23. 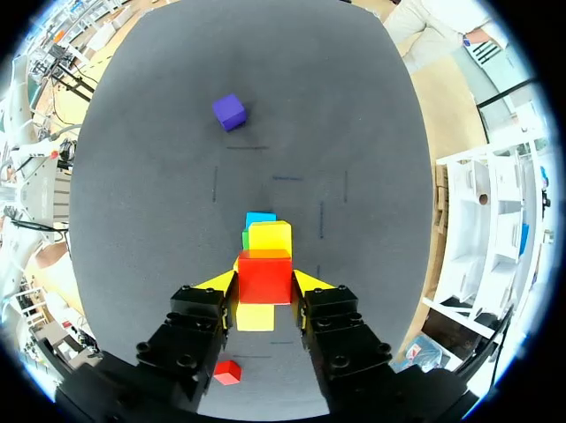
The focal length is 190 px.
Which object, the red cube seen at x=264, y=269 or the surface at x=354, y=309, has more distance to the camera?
The red cube seen at x=264, y=269.
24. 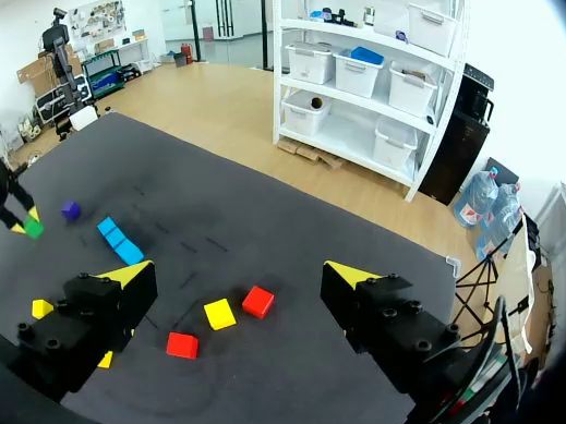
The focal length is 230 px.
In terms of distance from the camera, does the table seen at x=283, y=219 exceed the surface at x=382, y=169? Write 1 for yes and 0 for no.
0
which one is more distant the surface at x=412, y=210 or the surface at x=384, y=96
The surface at x=412, y=210.
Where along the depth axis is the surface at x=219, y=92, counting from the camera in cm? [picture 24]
236.6 centimeters.
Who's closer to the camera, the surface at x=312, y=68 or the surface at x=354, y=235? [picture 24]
The surface at x=354, y=235.
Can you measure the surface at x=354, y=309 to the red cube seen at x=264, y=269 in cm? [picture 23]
5.1 centimeters.
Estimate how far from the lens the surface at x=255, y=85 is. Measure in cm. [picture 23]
22.2 centimeters.
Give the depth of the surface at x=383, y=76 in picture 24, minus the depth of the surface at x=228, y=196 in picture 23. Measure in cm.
101.4 centimeters.
